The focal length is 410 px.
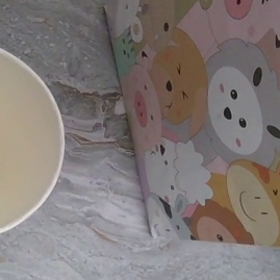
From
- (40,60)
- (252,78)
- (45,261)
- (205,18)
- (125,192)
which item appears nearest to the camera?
(252,78)

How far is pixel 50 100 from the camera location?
0.19 m

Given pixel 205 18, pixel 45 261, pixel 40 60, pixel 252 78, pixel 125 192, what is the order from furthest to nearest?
pixel 125 192, pixel 40 60, pixel 45 261, pixel 205 18, pixel 252 78

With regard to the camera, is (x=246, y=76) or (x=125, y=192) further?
(x=125, y=192)

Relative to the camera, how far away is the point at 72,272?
0.32 m

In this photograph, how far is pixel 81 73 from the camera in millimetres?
345

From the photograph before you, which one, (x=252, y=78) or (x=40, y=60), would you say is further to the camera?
(x=40, y=60)

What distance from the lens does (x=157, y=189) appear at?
33.8 cm

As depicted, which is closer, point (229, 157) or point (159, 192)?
point (229, 157)

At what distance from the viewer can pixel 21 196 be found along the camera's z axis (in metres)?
0.20

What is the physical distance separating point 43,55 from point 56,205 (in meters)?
0.12

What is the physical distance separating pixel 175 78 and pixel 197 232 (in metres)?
0.11

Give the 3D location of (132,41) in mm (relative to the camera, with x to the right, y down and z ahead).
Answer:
(-6, -79, 326)

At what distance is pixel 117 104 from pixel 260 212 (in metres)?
0.16

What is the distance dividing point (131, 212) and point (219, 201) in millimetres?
97

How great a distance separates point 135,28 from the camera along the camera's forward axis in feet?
1.05

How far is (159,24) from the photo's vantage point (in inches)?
11.51

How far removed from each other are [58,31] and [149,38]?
8.4 centimetres

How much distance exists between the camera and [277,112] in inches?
8.66

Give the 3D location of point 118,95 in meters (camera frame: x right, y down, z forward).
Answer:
(-0.020, -0.039, 0.361)

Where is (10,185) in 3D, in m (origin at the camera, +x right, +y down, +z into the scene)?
(-0.073, 0.026, 0.225)

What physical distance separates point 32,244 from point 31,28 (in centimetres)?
17.3

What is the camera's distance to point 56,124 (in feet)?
0.63
